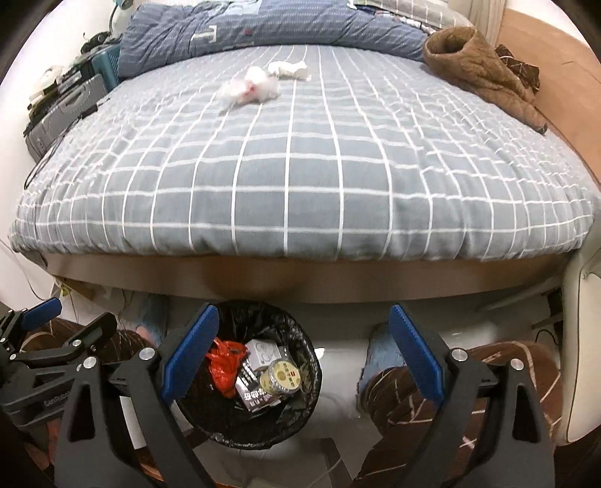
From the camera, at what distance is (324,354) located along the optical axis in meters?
0.588

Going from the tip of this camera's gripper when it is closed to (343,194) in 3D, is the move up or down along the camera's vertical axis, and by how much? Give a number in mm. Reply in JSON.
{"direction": "up", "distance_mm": 82}

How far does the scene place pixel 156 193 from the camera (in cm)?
21.0

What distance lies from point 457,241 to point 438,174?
0.078 m

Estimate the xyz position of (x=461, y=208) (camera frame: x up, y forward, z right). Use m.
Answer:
(0.040, 0.209, 0.170)

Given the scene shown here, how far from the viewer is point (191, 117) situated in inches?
11.51

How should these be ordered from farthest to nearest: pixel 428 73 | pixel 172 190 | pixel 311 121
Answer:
pixel 428 73, pixel 311 121, pixel 172 190

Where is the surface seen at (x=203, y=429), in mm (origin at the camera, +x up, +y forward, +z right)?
(-320, 275, -178)

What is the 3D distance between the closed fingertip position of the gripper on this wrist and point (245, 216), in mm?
114

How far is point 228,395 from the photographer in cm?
44.9

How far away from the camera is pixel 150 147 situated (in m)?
0.243

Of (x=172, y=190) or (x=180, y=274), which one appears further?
(x=180, y=274)

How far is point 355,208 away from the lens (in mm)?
205

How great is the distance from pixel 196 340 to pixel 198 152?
0.220 metres

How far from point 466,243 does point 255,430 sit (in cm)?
45.1

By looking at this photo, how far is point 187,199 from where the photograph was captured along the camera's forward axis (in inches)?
8.19

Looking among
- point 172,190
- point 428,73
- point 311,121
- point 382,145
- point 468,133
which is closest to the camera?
point 172,190

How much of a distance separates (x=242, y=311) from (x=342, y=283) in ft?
0.652

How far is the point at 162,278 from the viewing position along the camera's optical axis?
0.341 m

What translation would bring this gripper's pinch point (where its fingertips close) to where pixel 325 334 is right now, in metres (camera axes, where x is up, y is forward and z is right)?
(-0.215, 0.488, 0.052)

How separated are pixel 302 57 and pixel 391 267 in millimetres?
668

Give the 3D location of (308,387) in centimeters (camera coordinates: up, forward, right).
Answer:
(-25.3, 35.3, 0.4)

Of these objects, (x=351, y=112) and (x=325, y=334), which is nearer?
(x=351, y=112)

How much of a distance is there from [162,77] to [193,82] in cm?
33.0

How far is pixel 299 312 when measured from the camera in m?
0.649

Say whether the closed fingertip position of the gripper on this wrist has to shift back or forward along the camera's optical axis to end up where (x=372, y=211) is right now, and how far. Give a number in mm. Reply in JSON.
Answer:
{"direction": "forward", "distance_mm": 78}
